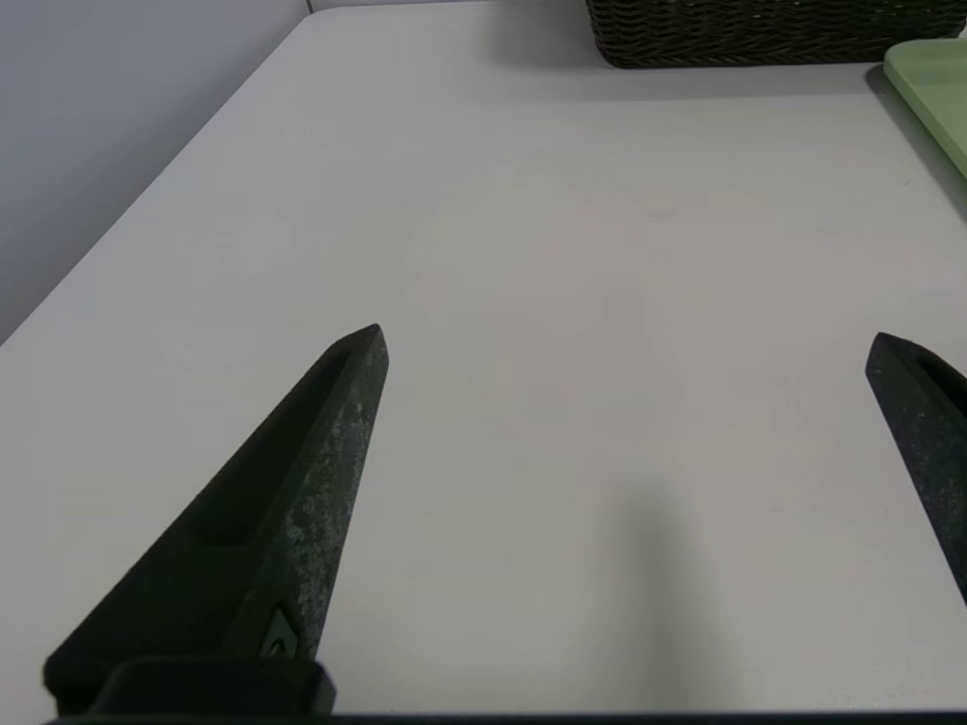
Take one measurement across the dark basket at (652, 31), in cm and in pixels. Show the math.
Physical size ≈ 23.0 cm
Edges: (594, 33), (957, 33)
Size in the image = 957 - 594 = 363 px
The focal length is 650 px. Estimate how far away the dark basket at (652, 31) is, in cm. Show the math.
Distance from the camera = focal length · physical size / size in the image = 650 · 23.0 / 363 = 41.2 cm
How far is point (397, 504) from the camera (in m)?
0.20
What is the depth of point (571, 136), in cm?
36.9
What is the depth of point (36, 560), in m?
0.19
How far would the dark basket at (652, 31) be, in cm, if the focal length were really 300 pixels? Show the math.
Distance from the camera = focal length · physical size / size in the image = 300 · 23.0 / 363 = 19.0 cm
